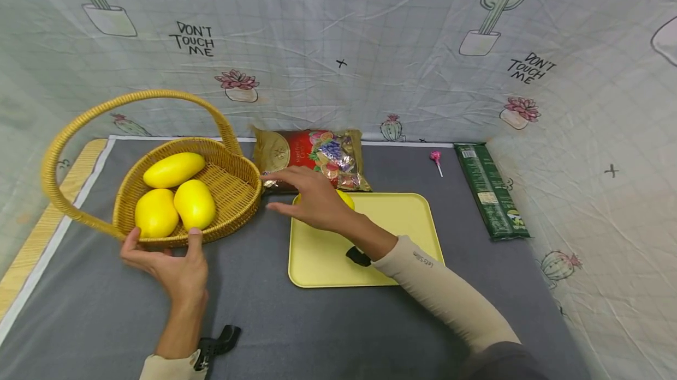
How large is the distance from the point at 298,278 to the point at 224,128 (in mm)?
332

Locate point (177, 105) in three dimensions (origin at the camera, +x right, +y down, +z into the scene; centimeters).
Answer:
(-35.8, -20.6, 57.3)

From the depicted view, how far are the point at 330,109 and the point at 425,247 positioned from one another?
1.347 feet

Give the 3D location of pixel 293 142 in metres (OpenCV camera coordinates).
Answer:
(-0.107, -0.126, 0.610)

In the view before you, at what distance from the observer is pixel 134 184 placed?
1.643 ft

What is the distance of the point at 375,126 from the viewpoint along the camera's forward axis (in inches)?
26.82

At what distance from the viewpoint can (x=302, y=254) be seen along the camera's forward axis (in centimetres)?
49.9

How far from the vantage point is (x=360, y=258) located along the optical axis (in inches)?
17.15

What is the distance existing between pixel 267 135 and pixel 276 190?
16.3 cm

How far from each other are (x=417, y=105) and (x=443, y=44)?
154mm

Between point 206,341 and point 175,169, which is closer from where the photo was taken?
point 206,341

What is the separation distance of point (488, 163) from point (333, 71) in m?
0.466

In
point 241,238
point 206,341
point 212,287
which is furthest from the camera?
point 241,238

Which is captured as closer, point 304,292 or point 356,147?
point 304,292

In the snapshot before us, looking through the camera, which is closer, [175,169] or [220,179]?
[175,169]

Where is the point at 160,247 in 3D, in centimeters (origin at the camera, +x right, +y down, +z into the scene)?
(-32.9, 11.7, 47.5)

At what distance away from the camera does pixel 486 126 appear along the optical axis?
0.661 m

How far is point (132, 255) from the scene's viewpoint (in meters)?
0.400

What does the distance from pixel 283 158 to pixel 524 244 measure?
57.2 centimetres

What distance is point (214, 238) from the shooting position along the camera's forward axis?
1.633 ft

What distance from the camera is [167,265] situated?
1.266 ft

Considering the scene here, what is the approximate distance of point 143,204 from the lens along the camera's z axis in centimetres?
48.0

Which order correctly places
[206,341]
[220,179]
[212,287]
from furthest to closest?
[220,179]
[212,287]
[206,341]
